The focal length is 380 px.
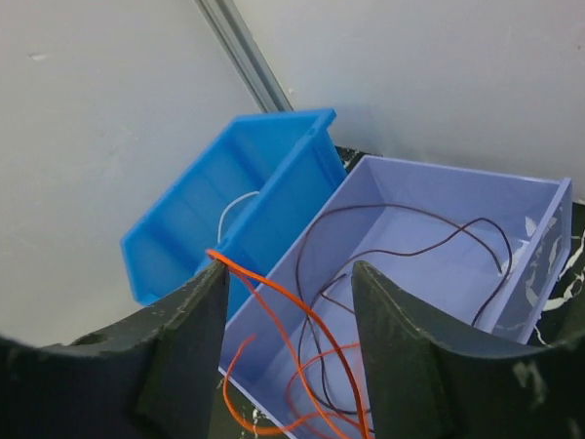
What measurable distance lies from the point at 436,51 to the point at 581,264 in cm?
19.4

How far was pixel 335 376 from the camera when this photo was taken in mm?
297

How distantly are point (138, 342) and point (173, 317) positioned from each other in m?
0.018

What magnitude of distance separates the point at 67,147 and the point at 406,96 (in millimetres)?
361

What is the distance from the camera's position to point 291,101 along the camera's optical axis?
0.525m

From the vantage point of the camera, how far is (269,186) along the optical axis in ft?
1.060

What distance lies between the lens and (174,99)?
0.467 m

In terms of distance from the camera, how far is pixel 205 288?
0.368 feet

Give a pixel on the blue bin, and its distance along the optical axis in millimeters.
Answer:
[260, 167], 490 millimeters

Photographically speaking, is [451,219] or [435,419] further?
[451,219]

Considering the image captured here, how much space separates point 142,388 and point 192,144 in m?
0.463

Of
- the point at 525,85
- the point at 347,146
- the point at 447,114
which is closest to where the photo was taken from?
the point at 525,85

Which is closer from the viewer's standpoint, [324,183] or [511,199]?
[511,199]

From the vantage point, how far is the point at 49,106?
396 mm

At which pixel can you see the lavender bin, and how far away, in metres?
(448, 189), 0.316 metres

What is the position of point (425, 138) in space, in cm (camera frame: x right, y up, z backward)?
(13.5, 8.2, -38.5)

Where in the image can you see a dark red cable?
(407, 207)

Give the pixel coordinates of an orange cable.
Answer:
[308,313]

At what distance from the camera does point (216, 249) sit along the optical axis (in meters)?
0.296

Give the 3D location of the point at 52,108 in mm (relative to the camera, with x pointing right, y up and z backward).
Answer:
(-253, 116, -398)

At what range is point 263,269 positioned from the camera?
1.074 ft
